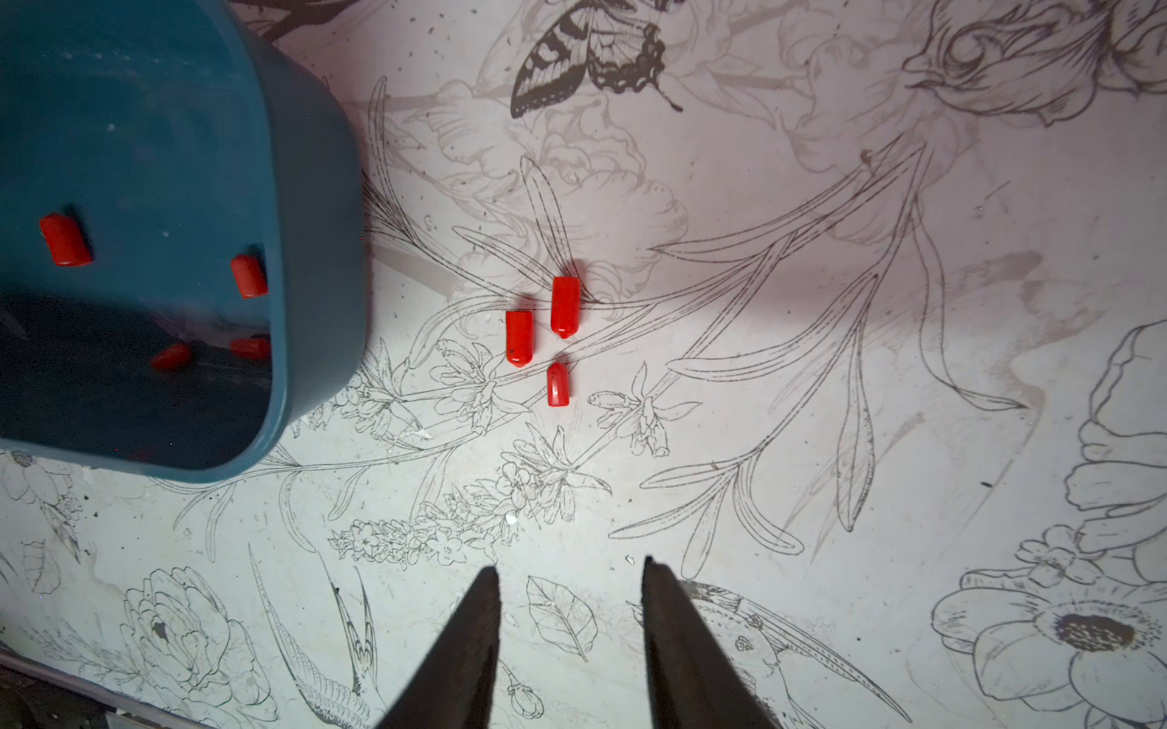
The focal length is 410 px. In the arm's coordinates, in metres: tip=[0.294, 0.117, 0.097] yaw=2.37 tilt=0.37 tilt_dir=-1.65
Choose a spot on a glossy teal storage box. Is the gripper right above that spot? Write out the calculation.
Glossy teal storage box: pixel (172, 135)
Spot straight below the gripper: (625, 441)
Gap right in the picture ≈ -0.227 m
Gap up in the picture ≈ 0.132 m
Picture right, in the arm's axes = (cos(yaw), sin(yaw)) = (cos(2.37), sin(2.37)) = (-0.717, 0.697)
Picture up, in the arm's axes = (-sin(yaw), cos(yaw)) = (-0.697, -0.717)
Move = gap right · picture right + gap up · picture up = -0.227 · (-0.717, 0.697) + 0.132 · (-0.697, -0.717) = (0.071, -0.253) m
Target = tip + move = (0.294, 0.117) + (0.071, -0.253) = (0.365, -0.136) m
Distance to move = √(0.071² + (-0.253)²) = 0.263 m
Lined up (within 0.02 m)? 0.263 ≥ 0.02, so no
